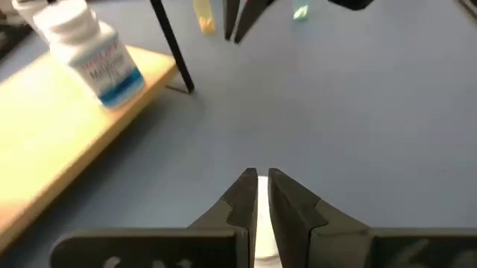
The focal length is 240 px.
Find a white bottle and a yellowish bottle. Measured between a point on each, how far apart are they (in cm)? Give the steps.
White bottle: pixel (86, 47), depth ≈ 18.8 cm
Yellowish bottle: pixel (204, 18), depth ≈ 35.9 cm
Difference across the image ≈ 12.6 cm
Depth difference = 35.9 − 18.8 = 17.1 cm
Distance = √(difference across the image² + depth difference²) = √(12.6² + 17.1²) = 21.2 cm
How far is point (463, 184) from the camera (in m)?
0.191
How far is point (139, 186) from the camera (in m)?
0.235
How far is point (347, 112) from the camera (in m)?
0.249
